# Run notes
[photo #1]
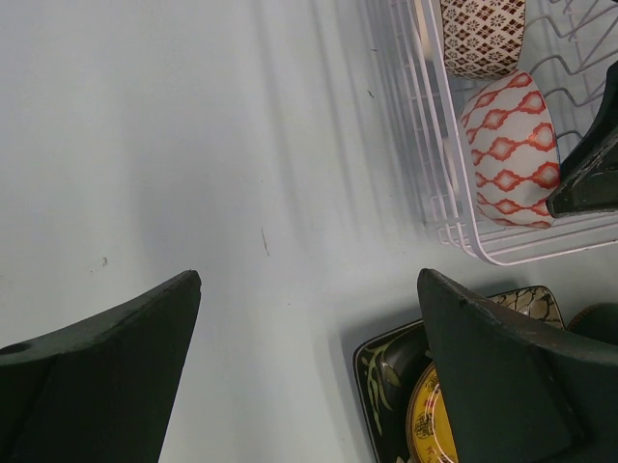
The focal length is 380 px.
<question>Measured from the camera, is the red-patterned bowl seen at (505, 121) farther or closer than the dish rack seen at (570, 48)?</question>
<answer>closer</answer>
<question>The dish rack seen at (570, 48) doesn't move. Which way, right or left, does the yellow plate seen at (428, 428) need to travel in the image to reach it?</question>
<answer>right</answer>
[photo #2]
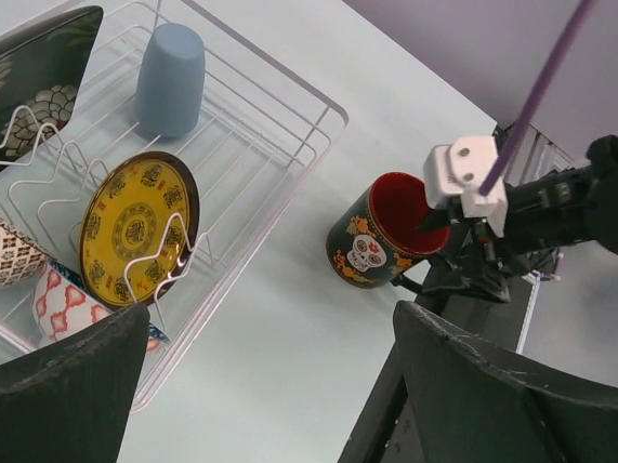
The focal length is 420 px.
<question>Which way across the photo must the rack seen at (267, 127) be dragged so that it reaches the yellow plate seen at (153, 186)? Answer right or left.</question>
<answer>left</answer>
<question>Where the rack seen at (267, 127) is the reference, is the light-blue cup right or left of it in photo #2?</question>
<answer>left</answer>
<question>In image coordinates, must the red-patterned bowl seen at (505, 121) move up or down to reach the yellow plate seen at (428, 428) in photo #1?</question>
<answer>down</answer>
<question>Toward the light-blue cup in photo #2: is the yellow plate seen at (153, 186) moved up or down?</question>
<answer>up</answer>
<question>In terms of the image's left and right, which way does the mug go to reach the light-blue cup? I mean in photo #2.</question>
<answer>left</answer>
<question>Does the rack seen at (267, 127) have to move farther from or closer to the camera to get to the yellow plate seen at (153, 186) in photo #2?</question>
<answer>closer</answer>
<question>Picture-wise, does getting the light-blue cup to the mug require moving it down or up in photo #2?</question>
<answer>down</answer>
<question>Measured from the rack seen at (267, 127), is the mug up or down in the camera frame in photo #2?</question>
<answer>down</answer>
